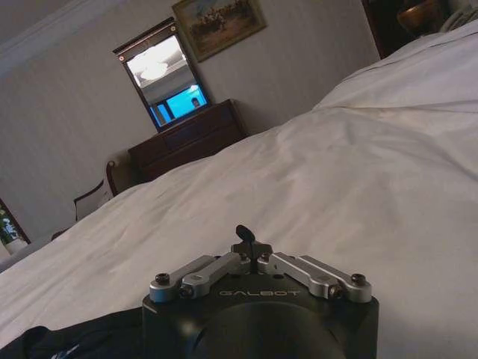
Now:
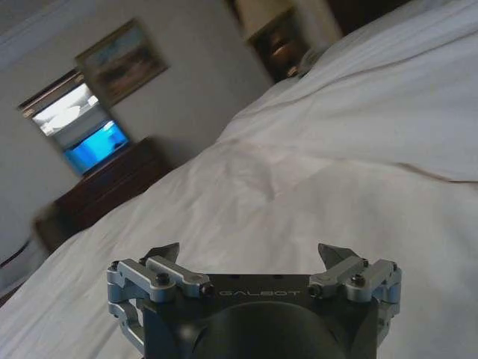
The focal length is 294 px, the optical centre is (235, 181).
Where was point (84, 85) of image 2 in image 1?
[174, 37]
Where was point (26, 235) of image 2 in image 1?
[102, 175]
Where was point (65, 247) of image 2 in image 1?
[123, 196]
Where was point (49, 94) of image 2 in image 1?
[143, 41]
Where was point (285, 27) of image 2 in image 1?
out of view
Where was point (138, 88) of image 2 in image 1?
[229, 46]
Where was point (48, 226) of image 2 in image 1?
[118, 172]
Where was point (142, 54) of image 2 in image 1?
[241, 8]
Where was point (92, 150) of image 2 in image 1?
[173, 105]
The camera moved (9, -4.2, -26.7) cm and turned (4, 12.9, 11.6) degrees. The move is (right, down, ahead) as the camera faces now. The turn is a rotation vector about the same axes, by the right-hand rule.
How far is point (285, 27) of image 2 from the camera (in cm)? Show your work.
Same point in image 1: out of view, so can't triangulate
Depth by eye ≈ 230.8 cm
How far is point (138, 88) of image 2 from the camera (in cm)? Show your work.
Same point in image 1: (229, 46)
Lens distortion: small
Without the rotation = (229, 46) rotated by (-4, -12.9, -11.6) degrees = (137, 76)
Parallax in y = 76 - 88 = -12 px
Pixels from centre = 76 - 181 = -105 px
Depth = (focal length * move down - pixels from centre * move ahead) / parallax = (294 * (-4.2) - (-105) * (-26.7)) / (-12) = (-1234.8 - 2803.5) / (-12) = -4038.3 / (-12) = 336.5 cm
